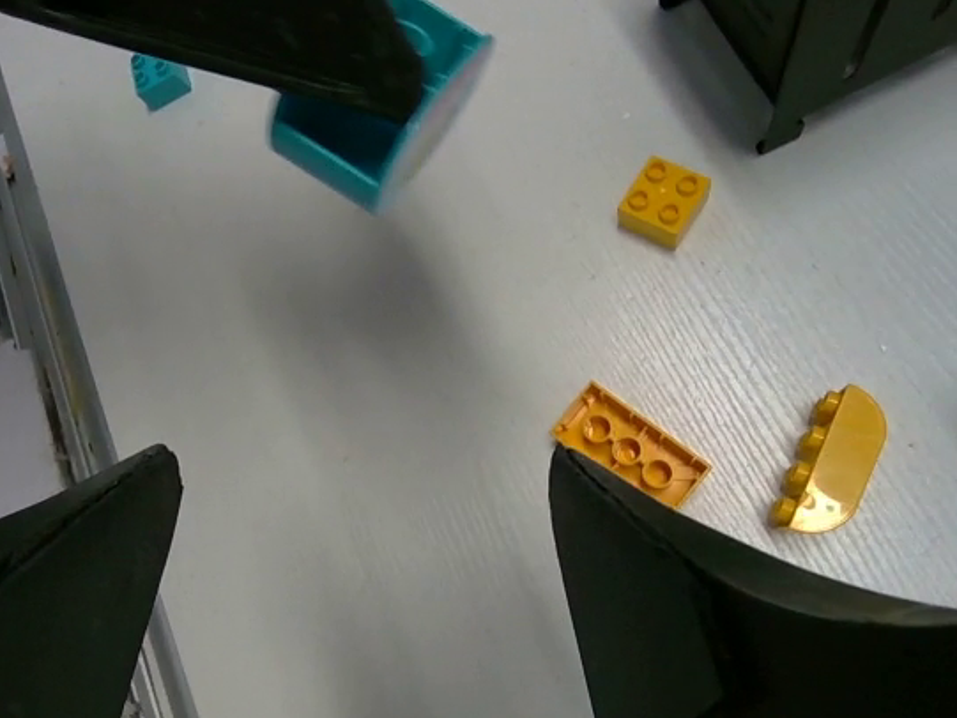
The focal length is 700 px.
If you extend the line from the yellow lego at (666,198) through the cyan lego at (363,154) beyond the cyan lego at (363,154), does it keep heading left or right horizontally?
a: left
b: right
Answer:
a: left
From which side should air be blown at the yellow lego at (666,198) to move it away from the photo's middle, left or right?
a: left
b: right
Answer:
a: left
